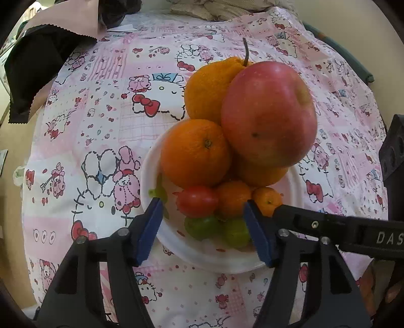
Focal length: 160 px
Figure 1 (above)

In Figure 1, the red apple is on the right.
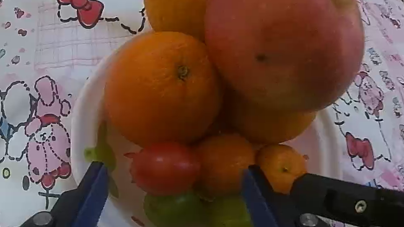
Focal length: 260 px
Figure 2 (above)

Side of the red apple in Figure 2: right.
